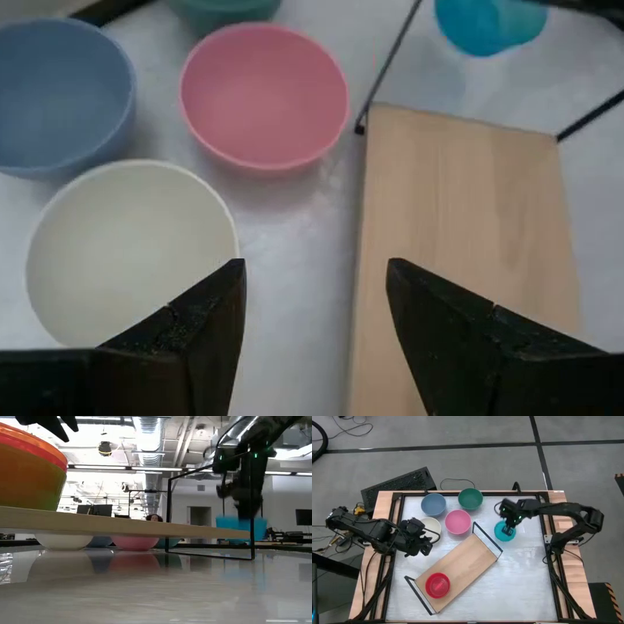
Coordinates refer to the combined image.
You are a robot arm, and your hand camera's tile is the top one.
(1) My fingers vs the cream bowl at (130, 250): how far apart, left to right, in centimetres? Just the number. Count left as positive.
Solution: 15.2
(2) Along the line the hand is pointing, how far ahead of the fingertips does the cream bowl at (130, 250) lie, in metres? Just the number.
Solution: 0.213
